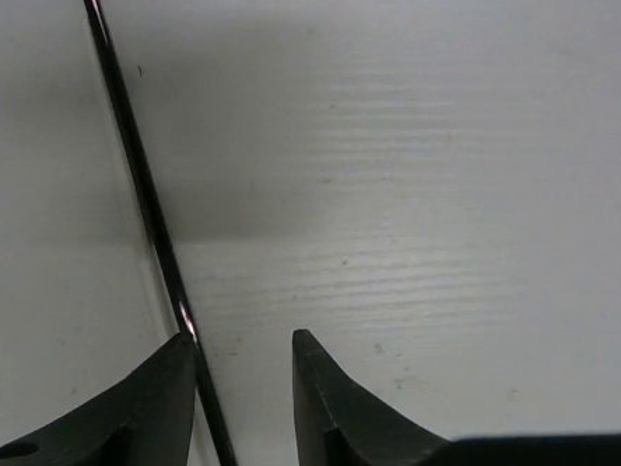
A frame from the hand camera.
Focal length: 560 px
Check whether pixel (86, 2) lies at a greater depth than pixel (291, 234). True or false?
False
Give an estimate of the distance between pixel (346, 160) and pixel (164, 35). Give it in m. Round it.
0.06 meters
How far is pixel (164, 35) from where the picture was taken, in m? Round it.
0.15 meters
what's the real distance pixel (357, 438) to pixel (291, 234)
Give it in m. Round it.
0.11 meters
